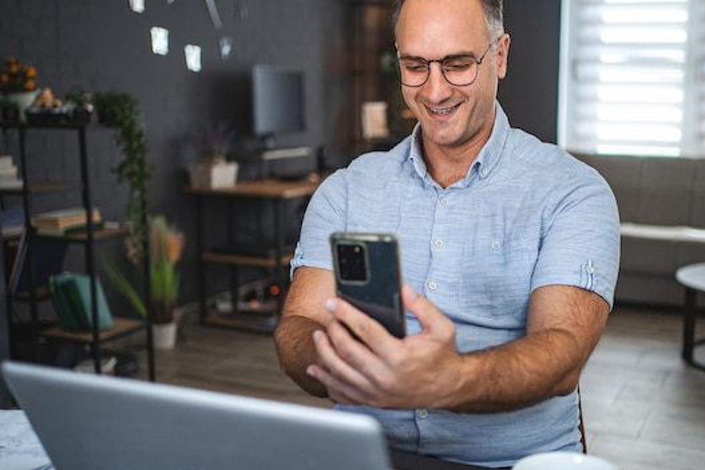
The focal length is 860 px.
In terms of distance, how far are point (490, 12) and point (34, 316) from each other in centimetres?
259

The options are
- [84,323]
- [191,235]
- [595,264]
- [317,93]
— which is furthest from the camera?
[317,93]

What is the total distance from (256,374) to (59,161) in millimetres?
1322

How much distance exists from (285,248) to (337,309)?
407 cm

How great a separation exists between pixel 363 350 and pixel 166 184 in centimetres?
392

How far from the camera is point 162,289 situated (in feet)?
14.3

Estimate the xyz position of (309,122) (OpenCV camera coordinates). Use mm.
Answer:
(-293, -771, 5908)

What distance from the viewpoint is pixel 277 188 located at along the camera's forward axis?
4738 millimetres

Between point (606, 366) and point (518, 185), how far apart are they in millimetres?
2873

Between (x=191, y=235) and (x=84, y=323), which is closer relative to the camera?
(x=84, y=323)

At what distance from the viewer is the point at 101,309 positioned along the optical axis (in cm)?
357

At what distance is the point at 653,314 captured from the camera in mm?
4980

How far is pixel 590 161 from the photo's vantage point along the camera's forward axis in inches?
217

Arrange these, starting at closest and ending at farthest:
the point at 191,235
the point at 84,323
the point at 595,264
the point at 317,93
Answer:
1. the point at 595,264
2. the point at 84,323
3. the point at 191,235
4. the point at 317,93

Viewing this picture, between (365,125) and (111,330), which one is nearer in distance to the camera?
(111,330)

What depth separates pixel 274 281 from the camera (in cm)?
536

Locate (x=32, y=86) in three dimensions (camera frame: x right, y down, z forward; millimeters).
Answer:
(-1222, -568, 3322)

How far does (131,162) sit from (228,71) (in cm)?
164

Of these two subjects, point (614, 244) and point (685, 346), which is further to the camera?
point (685, 346)

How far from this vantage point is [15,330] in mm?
3620

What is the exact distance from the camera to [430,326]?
87 centimetres

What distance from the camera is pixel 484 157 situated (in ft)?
4.62

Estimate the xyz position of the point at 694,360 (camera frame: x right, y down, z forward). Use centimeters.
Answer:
(163, 60, 405)
